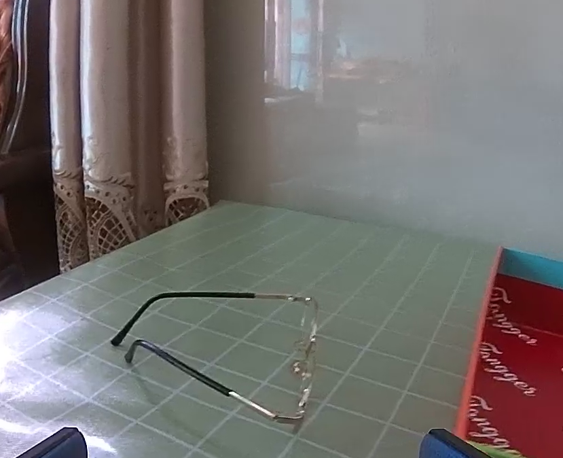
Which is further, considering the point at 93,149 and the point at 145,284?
the point at 93,149

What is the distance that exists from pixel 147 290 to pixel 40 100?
0.471 meters

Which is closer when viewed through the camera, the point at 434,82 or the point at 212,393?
the point at 212,393

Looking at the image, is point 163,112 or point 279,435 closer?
point 279,435

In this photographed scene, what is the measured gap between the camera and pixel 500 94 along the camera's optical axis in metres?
0.527

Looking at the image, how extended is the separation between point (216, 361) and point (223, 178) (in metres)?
0.462

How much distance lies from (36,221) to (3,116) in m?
0.179

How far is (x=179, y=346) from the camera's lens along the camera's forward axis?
12.36 inches

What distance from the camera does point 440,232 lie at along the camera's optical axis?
0.598 meters

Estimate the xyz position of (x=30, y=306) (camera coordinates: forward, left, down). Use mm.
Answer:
(355, 193, 54)

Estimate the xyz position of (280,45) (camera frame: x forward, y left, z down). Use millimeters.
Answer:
(642, 0, -243)

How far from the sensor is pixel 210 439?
9.10 inches

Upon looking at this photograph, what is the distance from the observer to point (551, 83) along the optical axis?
494mm

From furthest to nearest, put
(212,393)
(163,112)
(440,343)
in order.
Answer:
(163,112), (440,343), (212,393)

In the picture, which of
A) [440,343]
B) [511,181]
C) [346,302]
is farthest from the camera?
[511,181]

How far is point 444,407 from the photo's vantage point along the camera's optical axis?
10.33 inches

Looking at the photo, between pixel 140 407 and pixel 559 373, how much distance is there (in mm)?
267

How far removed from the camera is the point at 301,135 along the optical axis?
2.166ft

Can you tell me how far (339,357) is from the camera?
1.021 ft

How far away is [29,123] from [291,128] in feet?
1.289

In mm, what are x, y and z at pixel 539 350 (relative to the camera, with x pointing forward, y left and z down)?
(323, -186, 80)

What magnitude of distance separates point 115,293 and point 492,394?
0.284 m

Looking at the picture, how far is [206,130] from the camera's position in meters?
0.672
